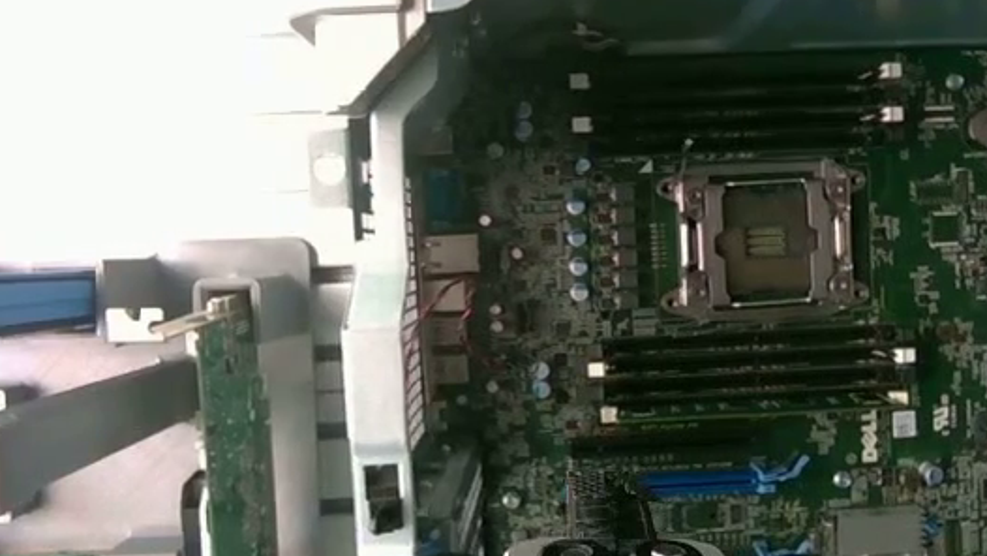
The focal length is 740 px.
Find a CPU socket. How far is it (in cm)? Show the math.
Position in the image: (766, 228)
Opposite edges: (680, 244), (850, 238)
Size in the image = sqrt((850 - 680)^2 + (244 - 238)^2) = 170 px
Actual size: about 8.4 cm
Depth = focal length * actual size / size in the image = 740 * 8.4 / 170 = 36.6 cm
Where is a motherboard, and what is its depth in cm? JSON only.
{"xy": [732, 290], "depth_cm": 35.9}
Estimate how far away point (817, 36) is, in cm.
34.0
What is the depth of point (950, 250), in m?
0.365
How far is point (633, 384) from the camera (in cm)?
35.4
